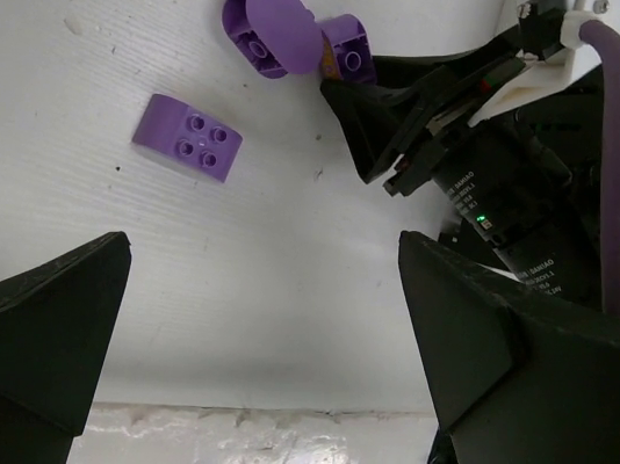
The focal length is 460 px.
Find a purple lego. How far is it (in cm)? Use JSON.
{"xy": [173, 128], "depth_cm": 25.3}
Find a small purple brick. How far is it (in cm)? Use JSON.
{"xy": [346, 35], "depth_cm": 30.5}
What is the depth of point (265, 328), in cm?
33.0
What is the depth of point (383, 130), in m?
0.282
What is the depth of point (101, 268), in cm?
12.9
